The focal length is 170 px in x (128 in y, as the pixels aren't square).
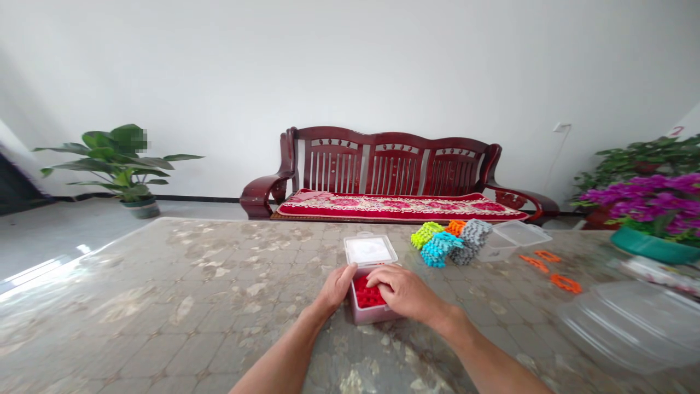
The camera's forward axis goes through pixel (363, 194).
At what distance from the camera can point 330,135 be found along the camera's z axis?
1.270 metres

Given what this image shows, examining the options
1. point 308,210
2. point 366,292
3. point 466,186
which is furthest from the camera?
point 466,186

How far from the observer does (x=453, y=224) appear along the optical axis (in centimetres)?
54.4

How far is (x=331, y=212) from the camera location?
3.205 ft

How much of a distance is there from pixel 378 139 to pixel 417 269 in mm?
1202

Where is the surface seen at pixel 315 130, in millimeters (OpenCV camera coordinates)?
(-341, -605, 1229)

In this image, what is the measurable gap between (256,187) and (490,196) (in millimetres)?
1694

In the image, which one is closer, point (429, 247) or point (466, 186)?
point (429, 247)

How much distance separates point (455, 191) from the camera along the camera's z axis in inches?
59.88

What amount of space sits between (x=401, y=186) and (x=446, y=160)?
0.479 m

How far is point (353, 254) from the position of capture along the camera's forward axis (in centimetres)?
41.7

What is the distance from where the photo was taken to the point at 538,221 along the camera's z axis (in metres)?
1.040

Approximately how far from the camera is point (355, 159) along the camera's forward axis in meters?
1.372

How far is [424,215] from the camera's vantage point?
3.396 ft

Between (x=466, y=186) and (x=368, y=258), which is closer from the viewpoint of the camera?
(x=368, y=258)

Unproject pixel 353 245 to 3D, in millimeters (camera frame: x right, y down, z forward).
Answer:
(-26, 172, 442)

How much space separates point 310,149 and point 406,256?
1189 mm

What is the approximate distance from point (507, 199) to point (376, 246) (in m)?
1.376

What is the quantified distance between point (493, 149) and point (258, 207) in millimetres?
1775

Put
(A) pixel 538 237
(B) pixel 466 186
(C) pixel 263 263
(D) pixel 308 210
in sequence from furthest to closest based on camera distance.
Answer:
(B) pixel 466 186, (D) pixel 308 210, (A) pixel 538 237, (C) pixel 263 263

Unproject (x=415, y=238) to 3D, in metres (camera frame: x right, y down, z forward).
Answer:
(0.170, 0.189, 0.560)

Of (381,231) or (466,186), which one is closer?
(381,231)

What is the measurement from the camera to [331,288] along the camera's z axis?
0.331 meters
